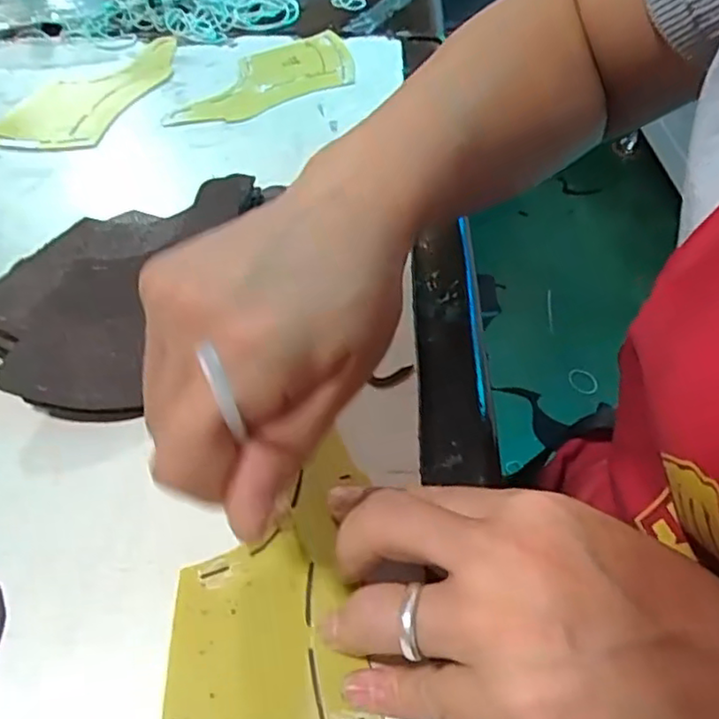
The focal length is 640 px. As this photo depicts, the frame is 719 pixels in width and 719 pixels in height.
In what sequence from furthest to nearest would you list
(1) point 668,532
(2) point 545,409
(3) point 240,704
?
(2) point 545,409, (1) point 668,532, (3) point 240,704

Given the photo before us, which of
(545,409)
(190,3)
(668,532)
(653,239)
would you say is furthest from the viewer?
(653,239)

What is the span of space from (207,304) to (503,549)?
0.11 metres

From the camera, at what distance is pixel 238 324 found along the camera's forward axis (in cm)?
17.8

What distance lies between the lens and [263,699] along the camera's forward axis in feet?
0.70

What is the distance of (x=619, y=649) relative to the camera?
167 mm

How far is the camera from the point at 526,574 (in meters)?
0.18

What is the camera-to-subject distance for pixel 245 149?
1.333 ft

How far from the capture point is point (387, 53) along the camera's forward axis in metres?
0.48

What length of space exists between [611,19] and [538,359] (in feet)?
3.46

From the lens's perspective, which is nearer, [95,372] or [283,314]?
[283,314]

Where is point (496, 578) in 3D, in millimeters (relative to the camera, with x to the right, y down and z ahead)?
(39, 62, 181)

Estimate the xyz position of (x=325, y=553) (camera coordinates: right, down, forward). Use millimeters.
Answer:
(-13, 76, 246)

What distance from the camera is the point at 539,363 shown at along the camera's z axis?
1301 millimetres

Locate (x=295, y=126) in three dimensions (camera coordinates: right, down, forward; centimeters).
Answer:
(-4.2, -15.3, 42.2)

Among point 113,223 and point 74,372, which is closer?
point 74,372

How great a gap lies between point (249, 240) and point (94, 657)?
0.519 feet

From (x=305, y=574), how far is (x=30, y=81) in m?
0.42

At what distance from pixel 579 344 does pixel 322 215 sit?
124.1 cm

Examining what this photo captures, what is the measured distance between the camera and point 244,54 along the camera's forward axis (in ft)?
1.57

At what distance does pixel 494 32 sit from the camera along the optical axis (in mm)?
292

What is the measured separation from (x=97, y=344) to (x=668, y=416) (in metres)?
0.24

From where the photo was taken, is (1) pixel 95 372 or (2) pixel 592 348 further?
(2) pixel 592 348
